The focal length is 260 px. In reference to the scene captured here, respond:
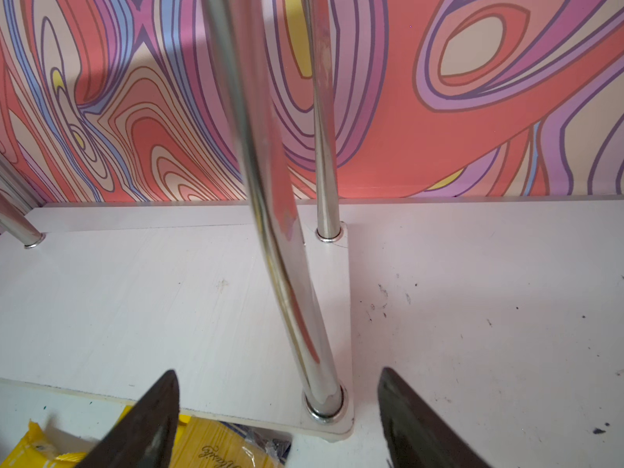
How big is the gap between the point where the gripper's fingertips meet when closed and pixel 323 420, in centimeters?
11.0

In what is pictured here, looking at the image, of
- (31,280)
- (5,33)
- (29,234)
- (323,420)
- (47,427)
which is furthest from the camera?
(5,33)

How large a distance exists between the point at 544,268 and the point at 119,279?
1.594 ft

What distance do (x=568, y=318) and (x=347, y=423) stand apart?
0.815 ft

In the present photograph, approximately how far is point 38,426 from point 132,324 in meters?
0.143

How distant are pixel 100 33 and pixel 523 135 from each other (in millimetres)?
618

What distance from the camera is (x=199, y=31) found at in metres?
0.345

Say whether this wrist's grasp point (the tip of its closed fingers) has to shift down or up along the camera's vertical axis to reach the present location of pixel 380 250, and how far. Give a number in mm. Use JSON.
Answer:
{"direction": "up", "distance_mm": 29}

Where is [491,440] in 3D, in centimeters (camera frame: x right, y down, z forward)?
(13.7, 14.9, 22.7)

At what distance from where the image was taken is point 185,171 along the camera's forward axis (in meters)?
0.490

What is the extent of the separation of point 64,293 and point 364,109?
452 millimetres

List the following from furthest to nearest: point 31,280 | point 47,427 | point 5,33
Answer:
point 5,33 → point 31,280 → point 47,427

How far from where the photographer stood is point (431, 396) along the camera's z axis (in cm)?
24.8

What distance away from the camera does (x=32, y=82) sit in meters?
0.409

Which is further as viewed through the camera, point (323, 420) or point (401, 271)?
point (401, 271)

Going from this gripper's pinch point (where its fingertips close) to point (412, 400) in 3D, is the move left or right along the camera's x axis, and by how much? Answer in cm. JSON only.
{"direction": "right", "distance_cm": 4.3}

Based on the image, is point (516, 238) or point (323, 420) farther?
point (516, 238)

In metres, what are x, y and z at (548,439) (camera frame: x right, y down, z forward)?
(0.175, 0.144, 0.227)

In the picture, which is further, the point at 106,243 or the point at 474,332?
the point at 106,243

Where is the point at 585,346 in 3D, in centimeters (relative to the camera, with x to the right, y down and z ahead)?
(23.8, 9.3, 27.2)

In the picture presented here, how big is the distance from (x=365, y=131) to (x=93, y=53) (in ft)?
1.460

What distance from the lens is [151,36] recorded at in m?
0.353

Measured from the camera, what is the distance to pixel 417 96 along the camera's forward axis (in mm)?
371

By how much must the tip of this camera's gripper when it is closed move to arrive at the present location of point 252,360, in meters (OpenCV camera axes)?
(-0.035, 0.048, 0.118)

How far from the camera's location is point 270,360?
0.211 meters

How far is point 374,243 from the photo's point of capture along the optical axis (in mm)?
379

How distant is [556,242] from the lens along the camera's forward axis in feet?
1.157
